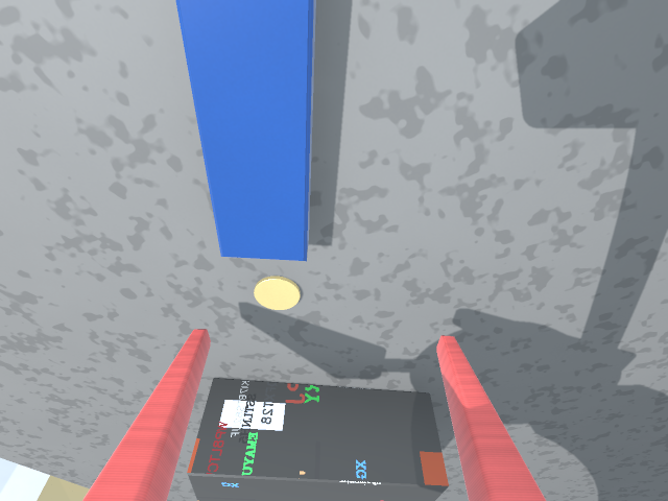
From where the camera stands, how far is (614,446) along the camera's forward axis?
0.818 feet

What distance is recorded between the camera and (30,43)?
0.303 feet

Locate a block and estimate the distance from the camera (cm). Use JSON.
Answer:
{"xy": [255, 119], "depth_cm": 9.0}

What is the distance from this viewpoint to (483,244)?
0.134 metres

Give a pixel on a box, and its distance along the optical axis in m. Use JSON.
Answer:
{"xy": [315, 444], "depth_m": 0.175}

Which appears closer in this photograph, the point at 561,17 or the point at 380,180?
the point at 561,17

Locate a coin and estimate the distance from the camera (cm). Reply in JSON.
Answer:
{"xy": [277, 292], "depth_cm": 14.9}

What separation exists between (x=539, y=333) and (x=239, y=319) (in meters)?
0.137

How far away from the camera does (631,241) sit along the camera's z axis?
0.133 metres

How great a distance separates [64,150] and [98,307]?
0.246 feet

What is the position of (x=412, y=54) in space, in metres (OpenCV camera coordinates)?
(0.020, -0.050, 0.094)

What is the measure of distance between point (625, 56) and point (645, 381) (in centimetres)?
18.1

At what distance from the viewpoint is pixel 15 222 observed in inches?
5.08

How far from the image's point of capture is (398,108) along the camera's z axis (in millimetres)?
102

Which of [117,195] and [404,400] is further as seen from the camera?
[404,400]

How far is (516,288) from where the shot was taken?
0.149 metres

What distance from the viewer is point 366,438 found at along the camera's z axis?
18.0 centimetres

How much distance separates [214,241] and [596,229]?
0.448ft

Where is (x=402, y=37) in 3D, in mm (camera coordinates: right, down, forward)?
(17, -53, 91)

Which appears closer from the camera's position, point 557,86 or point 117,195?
point 557,86
